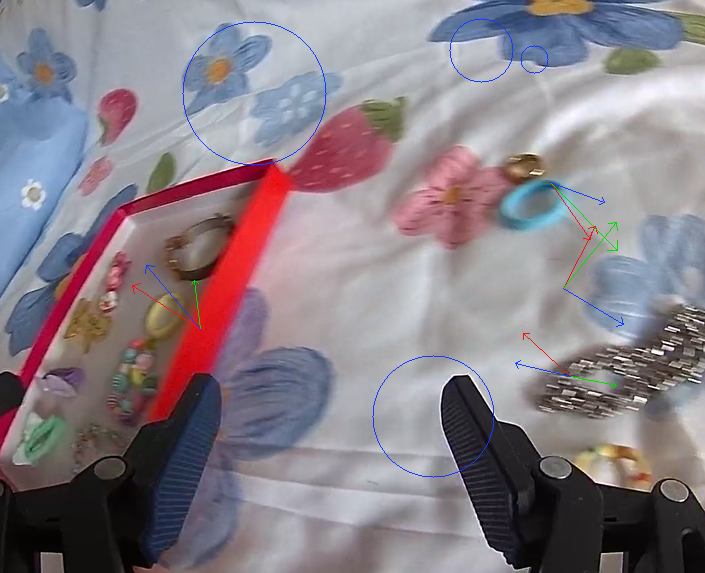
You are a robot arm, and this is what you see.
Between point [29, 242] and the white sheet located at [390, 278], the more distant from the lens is point [29, 242].
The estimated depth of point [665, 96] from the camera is twenty-three centimetres.
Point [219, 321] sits twenty-five centimetres from the camera.
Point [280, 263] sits twenty-eight centimetres from the camera.
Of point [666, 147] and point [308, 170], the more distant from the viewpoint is point [308, 170].
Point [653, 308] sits seventeen centimetres from the camera.
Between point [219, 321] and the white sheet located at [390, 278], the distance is ten centimetres.
